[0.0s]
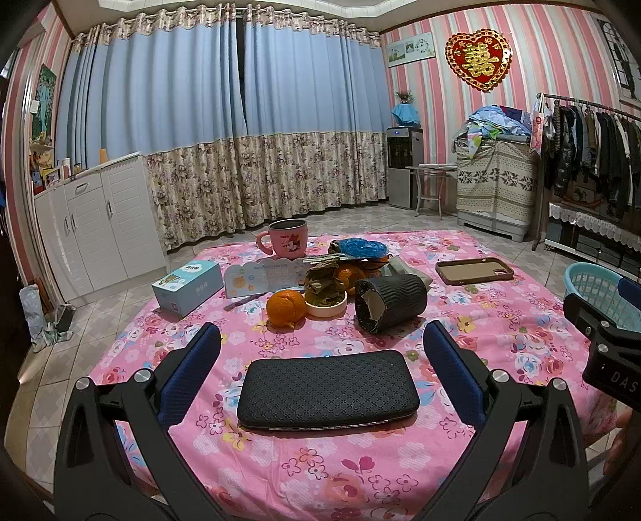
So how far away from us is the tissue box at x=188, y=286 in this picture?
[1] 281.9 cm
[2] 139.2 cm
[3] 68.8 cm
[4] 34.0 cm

[4] 34.0 cm

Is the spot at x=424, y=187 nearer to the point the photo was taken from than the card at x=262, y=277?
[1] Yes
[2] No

[2] No

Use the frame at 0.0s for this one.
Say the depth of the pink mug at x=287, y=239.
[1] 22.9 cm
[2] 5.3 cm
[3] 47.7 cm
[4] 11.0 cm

[3] 47.7 cm

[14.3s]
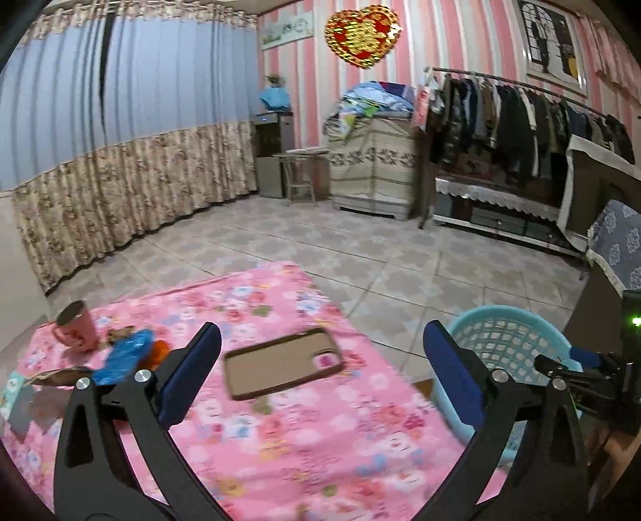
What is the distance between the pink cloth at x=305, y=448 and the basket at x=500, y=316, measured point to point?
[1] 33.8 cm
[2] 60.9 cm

[1] 33.8 cm

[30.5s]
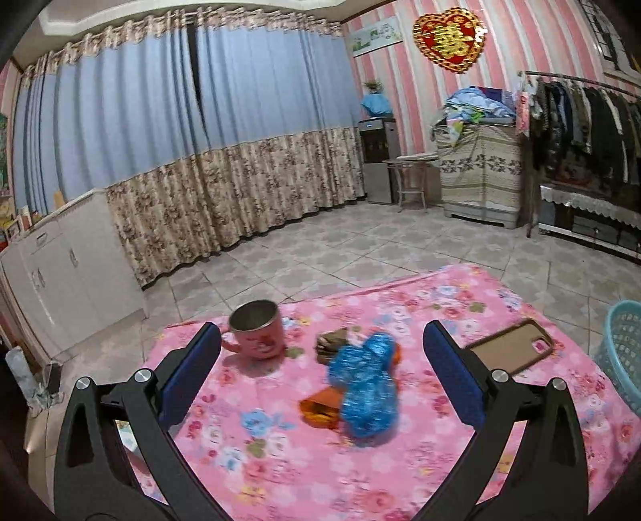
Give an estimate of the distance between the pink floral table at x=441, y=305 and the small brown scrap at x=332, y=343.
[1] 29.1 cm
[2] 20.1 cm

[2] 20.1 cm

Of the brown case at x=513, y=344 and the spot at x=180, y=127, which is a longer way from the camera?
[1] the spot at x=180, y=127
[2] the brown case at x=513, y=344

[1] the spot at x=180, y=127

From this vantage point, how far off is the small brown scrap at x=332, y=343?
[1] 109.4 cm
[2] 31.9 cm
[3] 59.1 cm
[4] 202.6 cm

[2] 31.9 cm

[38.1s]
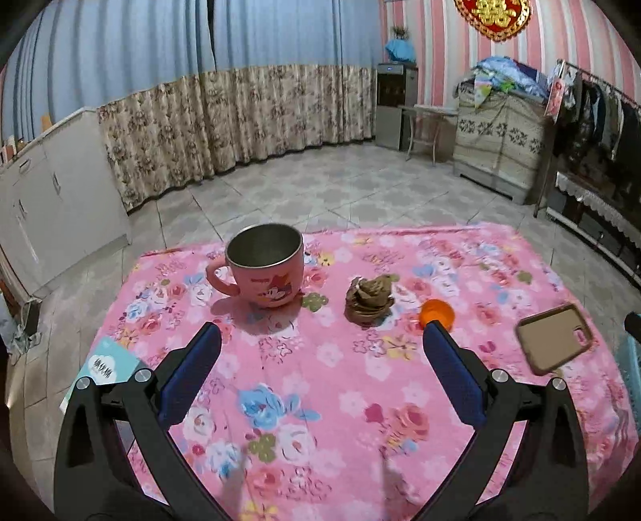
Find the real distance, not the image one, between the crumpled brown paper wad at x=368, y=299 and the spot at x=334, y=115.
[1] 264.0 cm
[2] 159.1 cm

[1] 264.0 cm

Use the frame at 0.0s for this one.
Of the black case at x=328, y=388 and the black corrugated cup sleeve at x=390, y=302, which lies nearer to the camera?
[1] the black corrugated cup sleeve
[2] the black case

[2] the black case

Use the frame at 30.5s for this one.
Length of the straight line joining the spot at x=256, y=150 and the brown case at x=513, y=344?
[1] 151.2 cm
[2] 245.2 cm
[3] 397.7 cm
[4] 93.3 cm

[2] 245.2 cm

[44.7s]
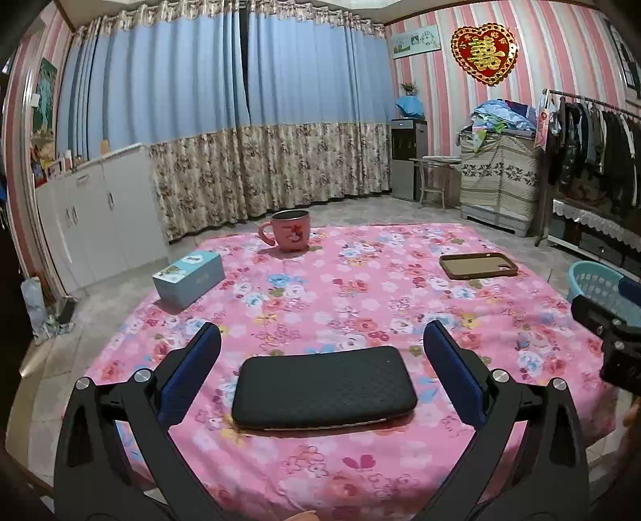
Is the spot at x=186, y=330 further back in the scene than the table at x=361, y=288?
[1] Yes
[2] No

[2] No

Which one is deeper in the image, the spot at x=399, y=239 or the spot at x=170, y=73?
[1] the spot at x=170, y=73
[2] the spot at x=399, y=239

[1] the spot at x=170, y=73

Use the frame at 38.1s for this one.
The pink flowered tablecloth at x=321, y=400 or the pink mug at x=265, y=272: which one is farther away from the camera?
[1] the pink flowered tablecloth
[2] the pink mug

[2] the pink mug

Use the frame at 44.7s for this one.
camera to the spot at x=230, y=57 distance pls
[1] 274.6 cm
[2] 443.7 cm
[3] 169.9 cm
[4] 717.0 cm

[3] 169.9 cm

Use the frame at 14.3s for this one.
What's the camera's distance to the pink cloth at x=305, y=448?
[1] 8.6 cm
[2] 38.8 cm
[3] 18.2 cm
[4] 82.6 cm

[3] 18.2 cm

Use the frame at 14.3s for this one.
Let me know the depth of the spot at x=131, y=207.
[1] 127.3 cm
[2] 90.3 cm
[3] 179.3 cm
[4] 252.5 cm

[3] 179.3 cm

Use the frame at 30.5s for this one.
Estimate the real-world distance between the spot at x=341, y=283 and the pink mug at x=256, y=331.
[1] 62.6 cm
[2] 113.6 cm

[2] 113.6 cm

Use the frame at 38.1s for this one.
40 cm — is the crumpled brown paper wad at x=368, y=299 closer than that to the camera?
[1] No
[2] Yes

[2] Yes

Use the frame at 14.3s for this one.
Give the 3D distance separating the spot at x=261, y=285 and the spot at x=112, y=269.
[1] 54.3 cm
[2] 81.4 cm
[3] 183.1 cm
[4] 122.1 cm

[3] 183.1 cm

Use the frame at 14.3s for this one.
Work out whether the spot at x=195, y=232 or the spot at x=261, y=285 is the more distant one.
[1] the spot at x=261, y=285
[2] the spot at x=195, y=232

[2] the spot at x=195, y=232

